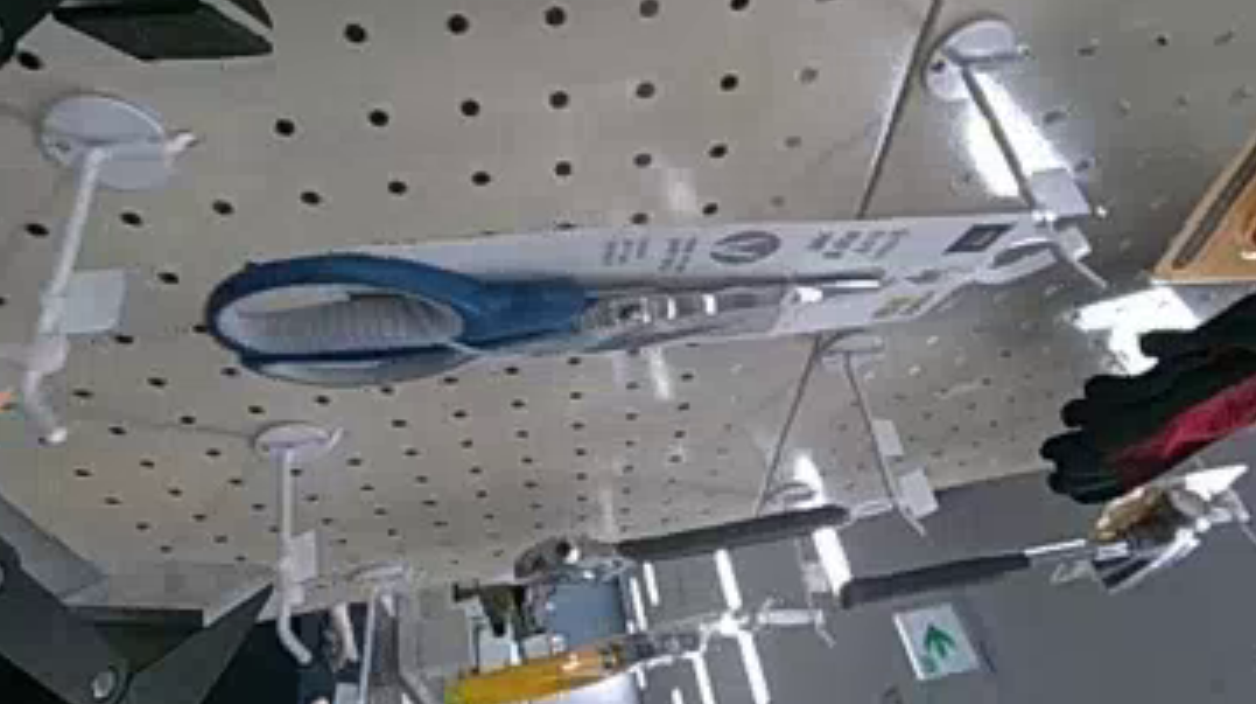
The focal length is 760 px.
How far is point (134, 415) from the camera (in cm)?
32.4
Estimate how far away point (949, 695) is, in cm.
253.9
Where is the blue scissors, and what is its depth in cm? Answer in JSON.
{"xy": [351, 316], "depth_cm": 18.5}
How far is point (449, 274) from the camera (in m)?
0.17
